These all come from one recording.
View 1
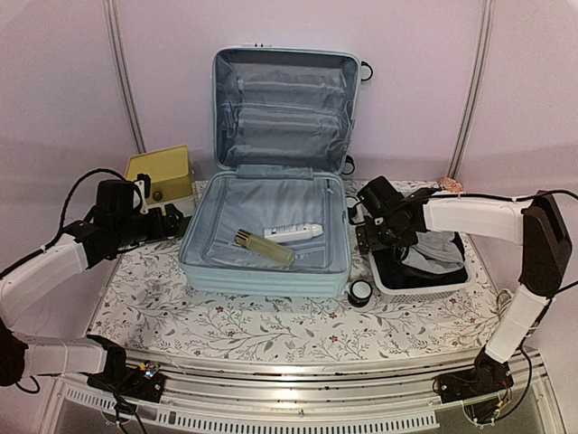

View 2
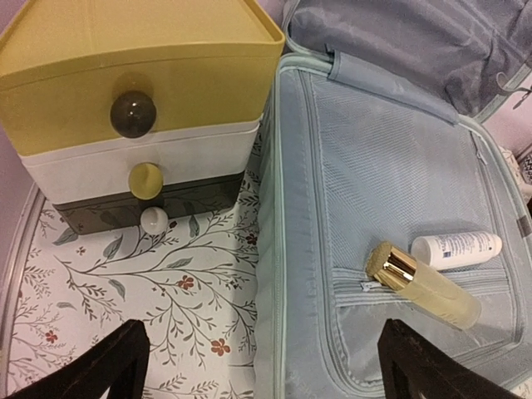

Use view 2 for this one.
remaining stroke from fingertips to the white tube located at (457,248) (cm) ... 16.6
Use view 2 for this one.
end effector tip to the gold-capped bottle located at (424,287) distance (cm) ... 23.3
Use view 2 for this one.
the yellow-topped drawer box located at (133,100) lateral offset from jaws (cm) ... left by 7.6
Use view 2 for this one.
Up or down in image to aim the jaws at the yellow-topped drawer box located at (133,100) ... up
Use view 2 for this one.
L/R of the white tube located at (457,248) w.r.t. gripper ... right
